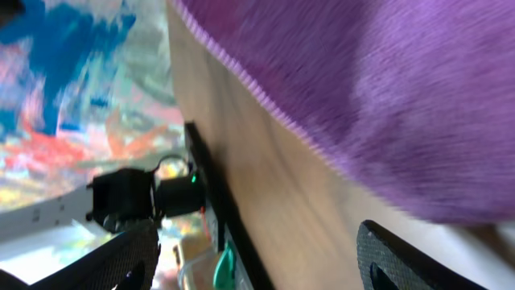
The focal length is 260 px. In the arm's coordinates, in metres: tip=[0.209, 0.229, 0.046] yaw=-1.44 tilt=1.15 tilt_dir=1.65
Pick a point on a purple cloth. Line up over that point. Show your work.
Purple cloth: at (381, 75)
Where the gripper would land: (379, 200)
Offset right in the image ~ -0.011 m
Offset up in the image ~ 0.054 m
Image right, in the arm's axes = (cos(yaw), sin(yaw)) = (cos(-1.44), sin(-1.44)) = (0.130, -0.991)
Image up, in the arm's axes = (-sin(yaw), cos(yaw)) = (0.991, 0.130)
Move = offset right * image right + offset up * image up = -0.011 * (0.130, -0.991) + 0.054 * (0.991, 0.130) = (0.052, 0.018) m
New position = tip + move = (0.209, 0.229) + (0.052, 0.018) = (0.261, 0.247) m
Distance to move = sqrt(0.052**2 + 0.018**2) = 0.055 m
Lined up before the move (within 0.02 m)? 0.055 >= 0.02, so no
